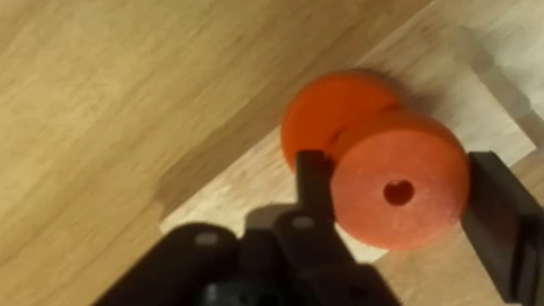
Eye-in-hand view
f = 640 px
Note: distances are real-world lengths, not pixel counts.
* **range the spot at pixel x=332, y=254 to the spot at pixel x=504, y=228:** 5 centimeters
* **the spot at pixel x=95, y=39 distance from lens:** 19 centimeters
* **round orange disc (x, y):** x=399, y=222
